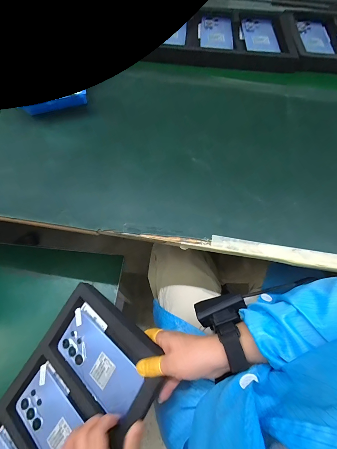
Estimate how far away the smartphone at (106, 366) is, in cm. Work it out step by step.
Opposite edges: (70, 322), (131, 404)
True size across the view ≈ 16.6 cm
Apparent size = √((131 − 70)² + (404 − 322)²) = 102 px
Focal length ≈ 220 px
Depth = focal length × true size / apparent size = 220 × 16.6 / 102 = 35.8 cm
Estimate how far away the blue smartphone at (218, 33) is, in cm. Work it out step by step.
Opposite edges: (198, 33), (232, 33)
True size across the view ≈ 8.5 cm
Apparent size = 232 − 198 = 34 px
Depth = focal length × true size / apparent size = 220 × 8.5 / 34 = 55.0 cm
